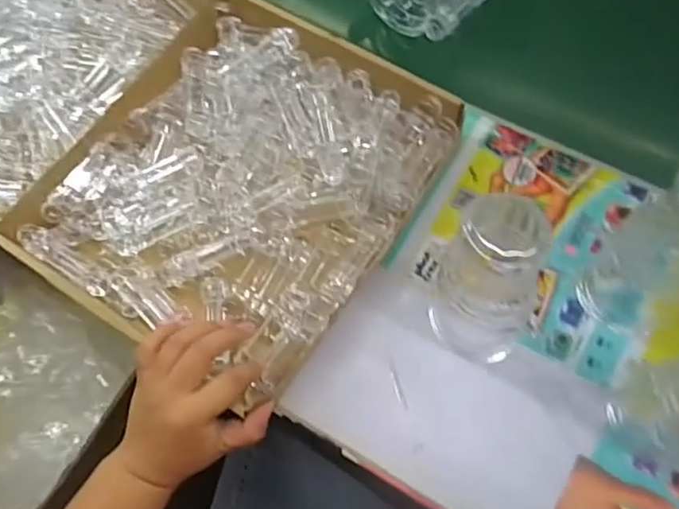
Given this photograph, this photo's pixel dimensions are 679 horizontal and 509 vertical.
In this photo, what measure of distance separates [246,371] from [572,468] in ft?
0.854

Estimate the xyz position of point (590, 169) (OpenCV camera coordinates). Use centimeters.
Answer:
(22.7, -7.7, 51.8)

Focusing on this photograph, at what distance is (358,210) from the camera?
51.3 cm

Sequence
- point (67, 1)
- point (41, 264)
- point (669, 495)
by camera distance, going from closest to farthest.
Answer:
point (669, 495) → point (41, 264) → point (67, 1)

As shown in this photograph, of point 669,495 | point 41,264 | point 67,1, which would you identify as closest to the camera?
point 669,495

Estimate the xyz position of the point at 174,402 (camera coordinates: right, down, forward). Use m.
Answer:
(-0.115, 0.104, 0.416)

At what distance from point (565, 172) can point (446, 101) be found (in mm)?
127

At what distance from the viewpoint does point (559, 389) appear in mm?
462

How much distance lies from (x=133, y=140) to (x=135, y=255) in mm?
115

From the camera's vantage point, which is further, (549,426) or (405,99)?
(405,99)

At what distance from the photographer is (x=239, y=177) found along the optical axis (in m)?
0.530

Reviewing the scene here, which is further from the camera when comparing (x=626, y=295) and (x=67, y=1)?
(x=67, y=1)

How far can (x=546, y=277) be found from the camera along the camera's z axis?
489 mm

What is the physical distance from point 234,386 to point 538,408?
240 mm

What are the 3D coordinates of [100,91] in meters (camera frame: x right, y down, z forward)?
(-0.221, -0.151, 0.564)

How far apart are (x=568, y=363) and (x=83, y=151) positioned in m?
0.458

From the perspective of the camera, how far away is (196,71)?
1.876ft

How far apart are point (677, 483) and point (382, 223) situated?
0.986 ft

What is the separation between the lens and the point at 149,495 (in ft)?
1.416

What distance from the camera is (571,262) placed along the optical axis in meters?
0.495

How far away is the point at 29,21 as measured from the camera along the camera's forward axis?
1.958 ft

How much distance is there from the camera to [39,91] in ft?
1.797

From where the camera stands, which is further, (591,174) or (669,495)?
(591,174)
